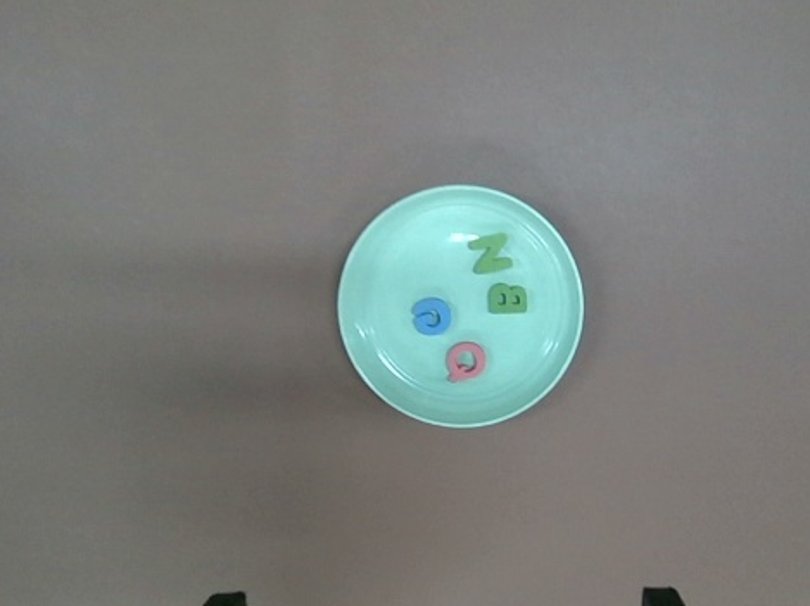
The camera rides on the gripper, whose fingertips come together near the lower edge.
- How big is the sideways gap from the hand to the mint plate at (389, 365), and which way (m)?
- 0.070 m to the left or so.
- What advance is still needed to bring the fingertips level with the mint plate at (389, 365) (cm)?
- 40.5 cm along the approach axis.
